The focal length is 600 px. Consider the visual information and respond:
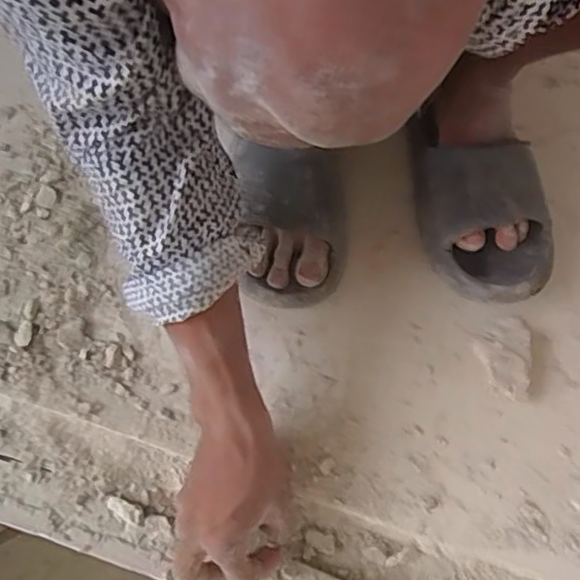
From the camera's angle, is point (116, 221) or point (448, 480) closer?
point (116, 221)

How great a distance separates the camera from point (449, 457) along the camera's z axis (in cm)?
52.7

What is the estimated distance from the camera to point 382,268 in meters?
0.594

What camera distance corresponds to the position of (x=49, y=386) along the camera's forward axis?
545mm

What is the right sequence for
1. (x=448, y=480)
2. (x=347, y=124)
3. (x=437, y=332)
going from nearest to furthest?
1. (x=347, y=124)
2. (x=448, y=480)
3. (x=437, y=332)

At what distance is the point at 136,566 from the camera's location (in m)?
0.534

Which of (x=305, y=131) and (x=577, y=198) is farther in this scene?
(x=577, y=198)

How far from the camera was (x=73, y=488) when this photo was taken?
550 mm

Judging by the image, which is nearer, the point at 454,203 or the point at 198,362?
the point at 198,362

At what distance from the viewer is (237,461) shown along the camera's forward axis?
441mm

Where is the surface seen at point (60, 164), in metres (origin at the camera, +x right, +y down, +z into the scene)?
(-0.238, -0.130, 0.619)

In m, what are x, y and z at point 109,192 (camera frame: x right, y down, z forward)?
(-0.116, -0.062, 0.383)

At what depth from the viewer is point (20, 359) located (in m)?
0.548

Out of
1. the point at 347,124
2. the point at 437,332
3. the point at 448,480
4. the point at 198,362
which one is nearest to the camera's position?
the point at 347,124

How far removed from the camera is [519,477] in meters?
0.521

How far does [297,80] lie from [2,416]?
498 millimetres

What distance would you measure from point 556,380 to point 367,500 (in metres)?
0.210

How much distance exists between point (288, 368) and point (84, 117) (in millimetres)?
291

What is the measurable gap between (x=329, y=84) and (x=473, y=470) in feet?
1.402

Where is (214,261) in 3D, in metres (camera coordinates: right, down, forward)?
(-0.052, -0.019, 0.409)

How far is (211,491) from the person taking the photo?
45.3 centimetres

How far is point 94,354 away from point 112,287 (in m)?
0.068

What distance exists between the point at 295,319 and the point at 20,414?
10.74 inches
